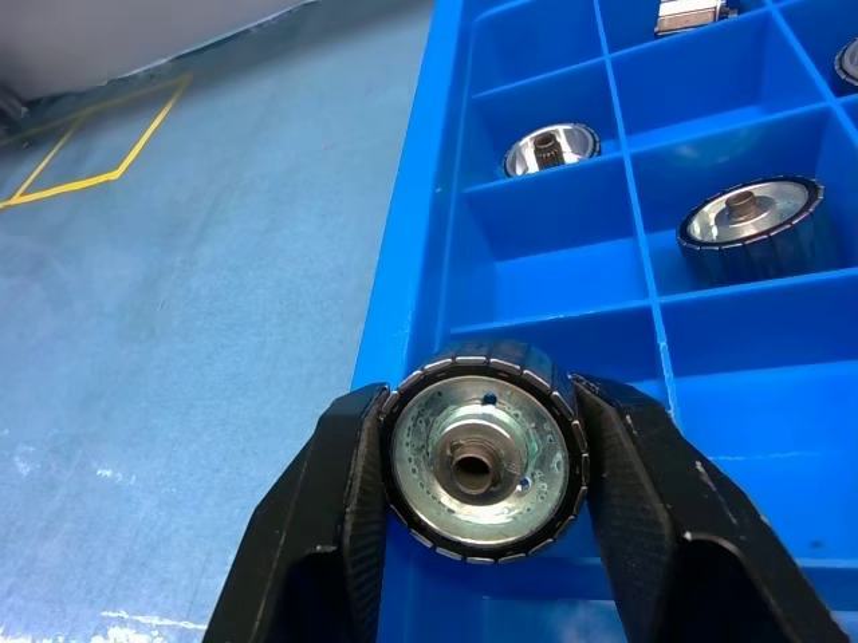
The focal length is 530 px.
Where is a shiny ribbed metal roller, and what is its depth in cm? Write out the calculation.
Position in the image: (487, 458)
Opposite edges: (477, 341), (492, 562)
Span in the image = √((492 - 477)² + (562 - 341)²) = 222 px
Physical span ≈ 3.8 cm
Distance from the camera = focal length × physical span / span in the image = 530 × 3.8 / 222 = 9.1 cm
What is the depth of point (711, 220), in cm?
16.2
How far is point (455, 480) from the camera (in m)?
0.09
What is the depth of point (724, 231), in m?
0.15
